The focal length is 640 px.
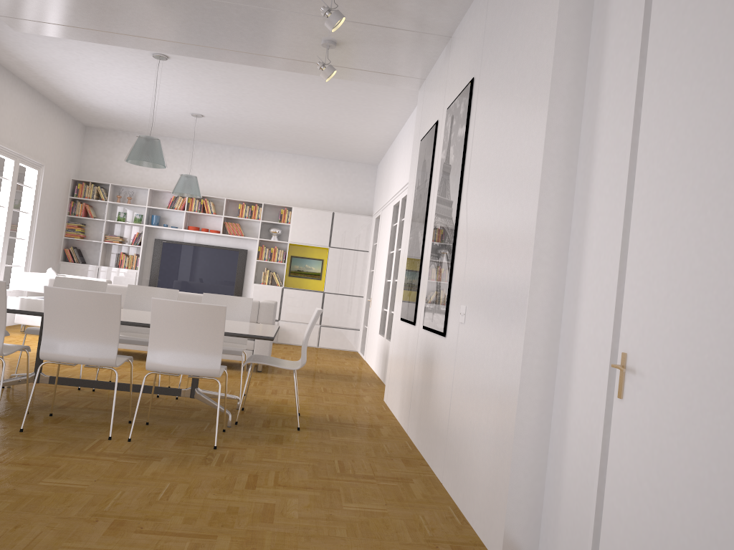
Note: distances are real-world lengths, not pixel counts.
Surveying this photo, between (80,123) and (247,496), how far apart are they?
9834 millimetres

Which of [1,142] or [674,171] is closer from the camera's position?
[674,171]

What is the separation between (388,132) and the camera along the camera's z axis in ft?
31.1

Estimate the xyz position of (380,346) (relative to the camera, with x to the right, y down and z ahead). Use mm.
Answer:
(181, 1165, 8678)

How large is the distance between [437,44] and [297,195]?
6.67 metres

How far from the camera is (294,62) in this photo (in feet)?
21.0

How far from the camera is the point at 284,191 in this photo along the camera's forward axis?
11.9m

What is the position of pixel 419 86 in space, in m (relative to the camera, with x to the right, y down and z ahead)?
(0.55, -1.85, 6.68)

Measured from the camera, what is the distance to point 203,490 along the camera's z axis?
3292mm

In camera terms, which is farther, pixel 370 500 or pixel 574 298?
pixel 370 500

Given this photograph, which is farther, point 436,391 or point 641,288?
point 436,391

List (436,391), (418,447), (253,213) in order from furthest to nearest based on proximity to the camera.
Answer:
(253,213)
(418,447)
(436,391)

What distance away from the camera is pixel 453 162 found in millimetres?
4593

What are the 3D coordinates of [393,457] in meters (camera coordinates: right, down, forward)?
(0.18, 1.36, 4.41)

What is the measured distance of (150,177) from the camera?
11.6 metres

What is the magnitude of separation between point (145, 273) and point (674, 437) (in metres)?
10.8

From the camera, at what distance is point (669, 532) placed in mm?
1840

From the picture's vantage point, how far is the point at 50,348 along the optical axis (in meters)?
4.03

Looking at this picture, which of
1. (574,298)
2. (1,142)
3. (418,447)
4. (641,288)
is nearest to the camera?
(641,288)

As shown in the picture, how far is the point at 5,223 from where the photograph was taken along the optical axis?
29.3ft

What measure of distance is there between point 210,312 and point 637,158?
9.03 ft

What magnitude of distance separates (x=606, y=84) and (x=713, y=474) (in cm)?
164

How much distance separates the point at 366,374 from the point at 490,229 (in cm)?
534
